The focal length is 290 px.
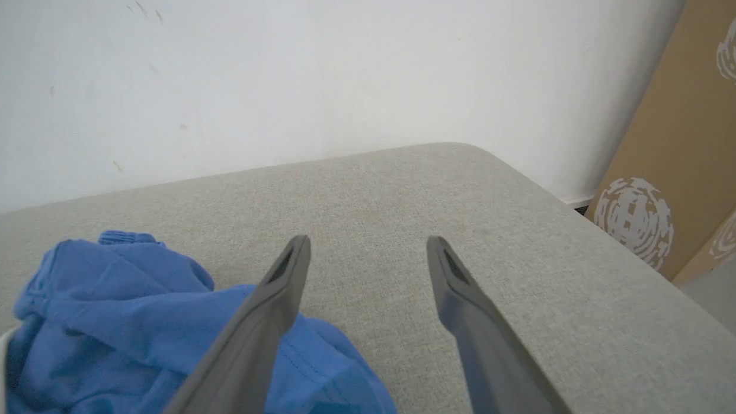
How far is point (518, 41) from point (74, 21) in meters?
0.667

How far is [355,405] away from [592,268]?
8.89 inches

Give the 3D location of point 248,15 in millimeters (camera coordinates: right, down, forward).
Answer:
(-166, -266, 401)

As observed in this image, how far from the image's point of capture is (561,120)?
0.635m

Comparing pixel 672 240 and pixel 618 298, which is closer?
pixel 618 298

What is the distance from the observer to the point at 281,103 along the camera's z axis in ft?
1.574

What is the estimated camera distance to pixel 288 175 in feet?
1.292

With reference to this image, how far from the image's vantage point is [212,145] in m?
0.491

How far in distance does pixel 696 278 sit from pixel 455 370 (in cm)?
79.0

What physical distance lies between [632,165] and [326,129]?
0.675m

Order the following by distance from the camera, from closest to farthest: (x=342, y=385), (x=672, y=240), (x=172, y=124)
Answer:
(x=342, y=385) < (x=172, y=124) < (x=672, y=240)

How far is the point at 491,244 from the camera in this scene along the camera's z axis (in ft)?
0.875

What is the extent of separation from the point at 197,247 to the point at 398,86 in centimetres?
40.4

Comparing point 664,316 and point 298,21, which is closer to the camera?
point 664,316

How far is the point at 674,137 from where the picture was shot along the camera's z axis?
55.1 cm

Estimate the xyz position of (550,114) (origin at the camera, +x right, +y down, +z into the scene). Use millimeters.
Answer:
(391, -199, 619)

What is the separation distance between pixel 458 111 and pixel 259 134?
36.9 centimetres

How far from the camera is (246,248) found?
0.859 ft

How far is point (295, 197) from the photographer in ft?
1.099

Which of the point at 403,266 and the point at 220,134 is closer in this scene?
the point at 403,266

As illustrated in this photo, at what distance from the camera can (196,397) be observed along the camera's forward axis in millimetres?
54

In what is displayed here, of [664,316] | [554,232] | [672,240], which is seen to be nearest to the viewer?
[664,316]

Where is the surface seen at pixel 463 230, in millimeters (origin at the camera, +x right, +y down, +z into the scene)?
(91, 23, 282)
